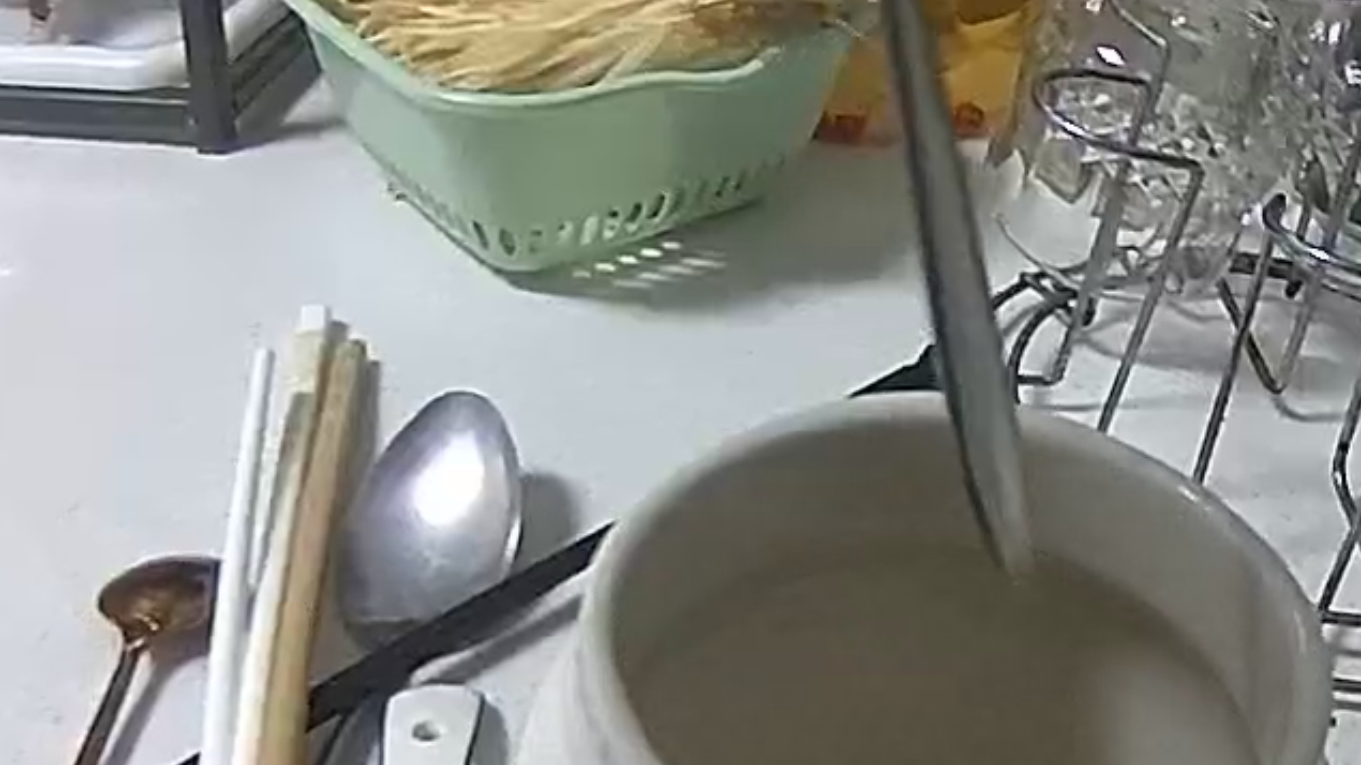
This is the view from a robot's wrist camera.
> A vertical line sweeps across the photo from left to right. Which does it reach last, the small brown spoon at <151, 601> or the steel spoon at <431, 534>? Return JSON.
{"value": "the steel spoon"}
> If the goal is to get the small brown spoon at <151, 601> nearer the photo's vertical midline, should I tap its right or left side? Return JSON.
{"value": "left"}
